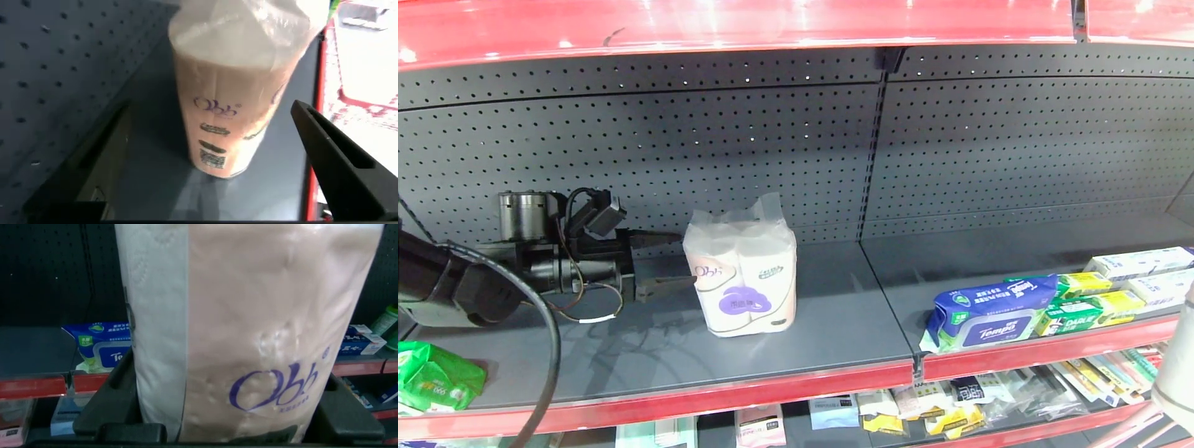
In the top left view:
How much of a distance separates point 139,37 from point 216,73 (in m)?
0.284

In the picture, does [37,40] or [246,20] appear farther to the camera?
[37,40]

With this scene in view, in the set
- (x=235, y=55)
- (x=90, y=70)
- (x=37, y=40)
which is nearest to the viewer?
(x=235, y=55)

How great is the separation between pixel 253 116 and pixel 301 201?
16.8 centimetres

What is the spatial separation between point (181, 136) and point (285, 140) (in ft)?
0.465

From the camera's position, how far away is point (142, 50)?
1.175 feet

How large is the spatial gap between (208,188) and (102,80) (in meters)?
0.209

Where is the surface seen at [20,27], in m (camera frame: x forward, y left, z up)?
(0.189, 0.166, 0.079)

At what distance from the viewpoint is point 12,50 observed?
18.7 cm

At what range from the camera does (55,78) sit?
0.752 ft

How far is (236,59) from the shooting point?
0.098 meters

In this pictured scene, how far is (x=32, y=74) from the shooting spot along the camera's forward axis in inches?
8.14

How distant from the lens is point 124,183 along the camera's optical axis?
0.249 m

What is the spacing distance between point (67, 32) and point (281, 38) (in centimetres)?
23.5

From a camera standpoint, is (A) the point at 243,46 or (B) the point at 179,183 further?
(B) the point at 179,183

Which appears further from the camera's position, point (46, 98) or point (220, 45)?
point (46, 98)

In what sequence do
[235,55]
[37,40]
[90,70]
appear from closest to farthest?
[235,55] → [37,40] → [90,70]

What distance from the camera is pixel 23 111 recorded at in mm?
206

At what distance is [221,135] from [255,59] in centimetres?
6.7

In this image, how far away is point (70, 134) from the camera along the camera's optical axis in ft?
0.854

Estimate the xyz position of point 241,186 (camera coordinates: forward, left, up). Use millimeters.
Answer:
(244, -50, -87)

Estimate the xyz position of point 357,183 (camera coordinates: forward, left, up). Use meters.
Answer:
(0.073, -0.057, -0.025)

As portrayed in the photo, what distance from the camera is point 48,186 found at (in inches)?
2.73
